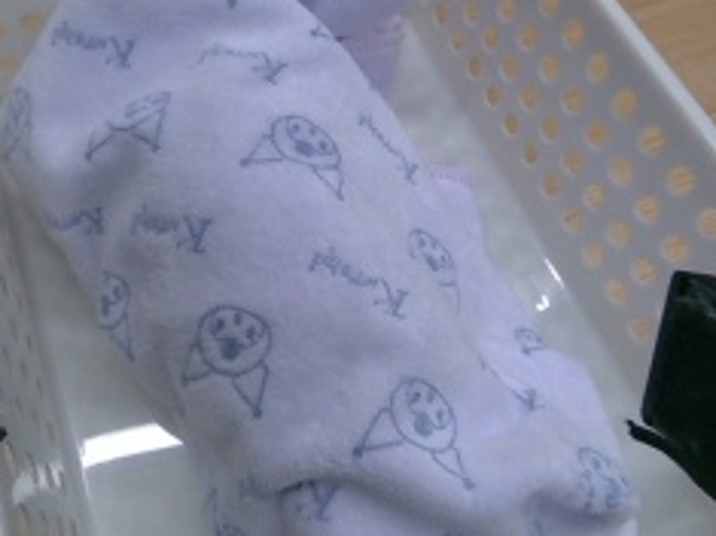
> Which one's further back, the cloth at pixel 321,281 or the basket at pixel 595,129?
The basket.
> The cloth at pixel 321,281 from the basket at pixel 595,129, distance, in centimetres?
12.2 cm.
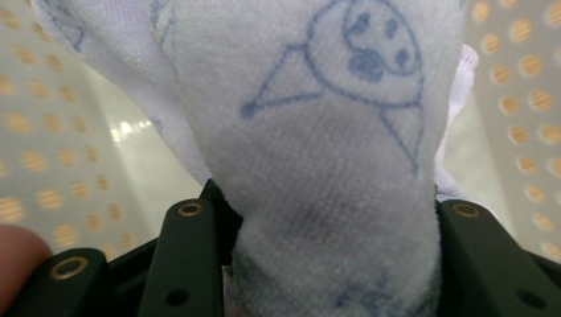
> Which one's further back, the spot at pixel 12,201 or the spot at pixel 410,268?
The spot at pixel 12,201.
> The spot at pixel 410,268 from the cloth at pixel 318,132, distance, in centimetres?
3.6 cm.
